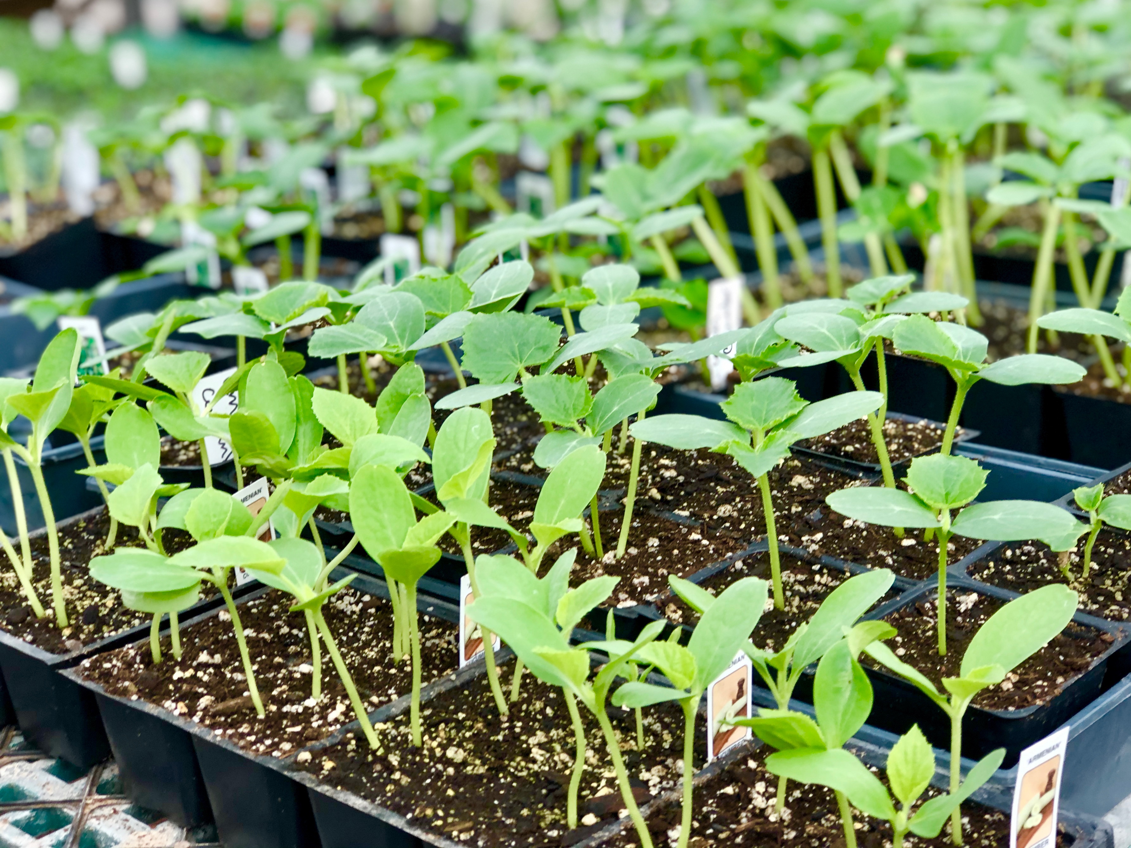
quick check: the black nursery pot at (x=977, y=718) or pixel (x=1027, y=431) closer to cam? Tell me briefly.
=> The closer one is the black nursery pot at (x=977, y=718).
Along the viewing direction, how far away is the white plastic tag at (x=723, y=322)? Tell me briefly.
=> Depth: 91.4 cm.
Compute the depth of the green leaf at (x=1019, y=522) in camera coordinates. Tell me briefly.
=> I'd estimate 61.2 cm.
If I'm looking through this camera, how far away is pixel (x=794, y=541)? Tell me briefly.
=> It's roughly 75.4 cm from the lens.
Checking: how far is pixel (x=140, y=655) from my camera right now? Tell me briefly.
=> Looks like 69.7 cm.
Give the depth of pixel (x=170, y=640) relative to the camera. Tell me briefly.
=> It's 70.8 cm away.
